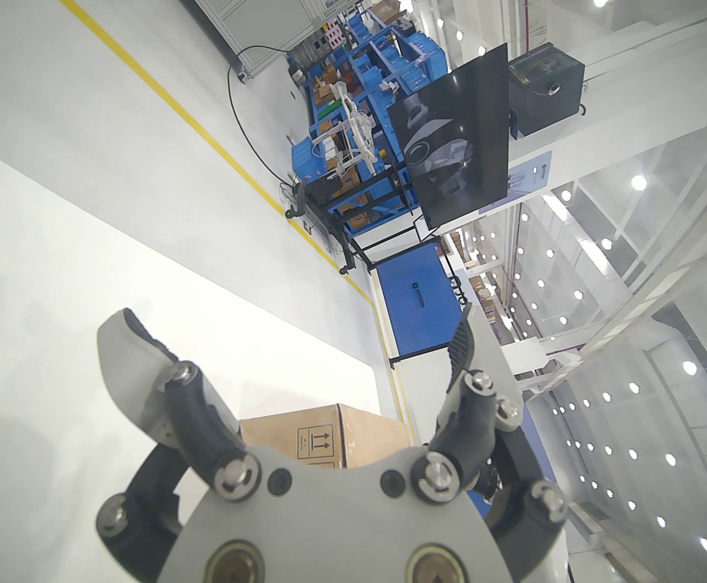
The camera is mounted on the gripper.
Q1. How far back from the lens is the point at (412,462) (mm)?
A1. I'd estimate 61 millimetres.

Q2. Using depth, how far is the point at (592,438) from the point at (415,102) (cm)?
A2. I'd say 714.7 centimetres.

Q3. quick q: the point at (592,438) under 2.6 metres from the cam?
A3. Nope

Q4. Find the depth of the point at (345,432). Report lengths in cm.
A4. Estimated at 29.4 centimetres.

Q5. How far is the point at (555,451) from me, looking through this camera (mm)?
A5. About 5233 millimetres.

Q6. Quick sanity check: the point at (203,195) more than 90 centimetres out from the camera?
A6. Yep

